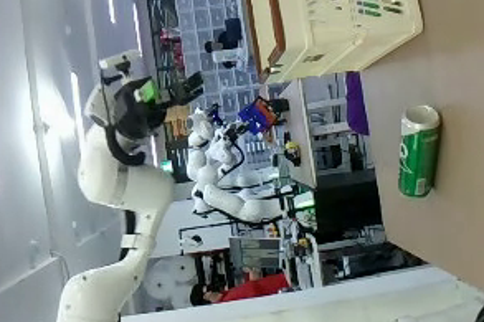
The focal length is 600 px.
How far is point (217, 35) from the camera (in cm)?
541.2
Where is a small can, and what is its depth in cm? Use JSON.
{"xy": [420, 154], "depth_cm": 79.9}
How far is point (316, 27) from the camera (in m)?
0.772
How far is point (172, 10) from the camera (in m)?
5.470
